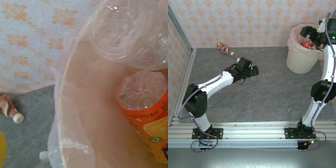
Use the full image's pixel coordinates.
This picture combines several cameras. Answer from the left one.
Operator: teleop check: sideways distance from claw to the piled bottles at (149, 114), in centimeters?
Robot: Right by 5.1 cm
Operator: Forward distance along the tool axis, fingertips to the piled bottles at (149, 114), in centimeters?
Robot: 8.0 cm
